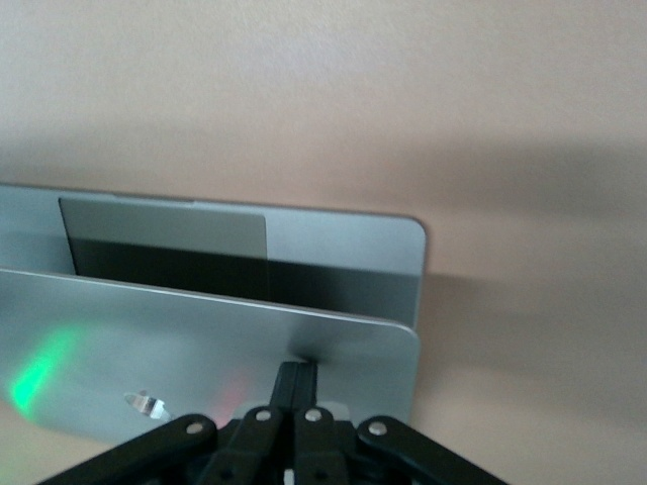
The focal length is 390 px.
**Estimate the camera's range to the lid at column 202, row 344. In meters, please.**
roughly 0.167 meters

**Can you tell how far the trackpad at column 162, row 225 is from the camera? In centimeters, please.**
roughly 22.7 centimeters

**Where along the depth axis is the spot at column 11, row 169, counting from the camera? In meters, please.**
roughly 0.246 meters

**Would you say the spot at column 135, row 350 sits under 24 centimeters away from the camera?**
yes

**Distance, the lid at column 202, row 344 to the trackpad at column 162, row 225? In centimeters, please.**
roughly 9.1 centimeters

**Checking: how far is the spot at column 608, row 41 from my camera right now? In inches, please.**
roughly 6.2 inches

